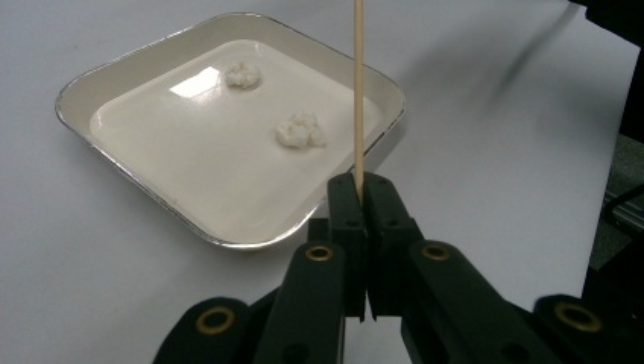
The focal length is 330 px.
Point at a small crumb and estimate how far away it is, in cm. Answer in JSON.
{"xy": [298, 134], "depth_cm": 17.8}
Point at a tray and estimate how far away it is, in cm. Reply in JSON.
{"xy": [189, 140], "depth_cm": 17.9}
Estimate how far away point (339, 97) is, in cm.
21.7
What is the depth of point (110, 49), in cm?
22.3
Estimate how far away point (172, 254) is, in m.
0.141
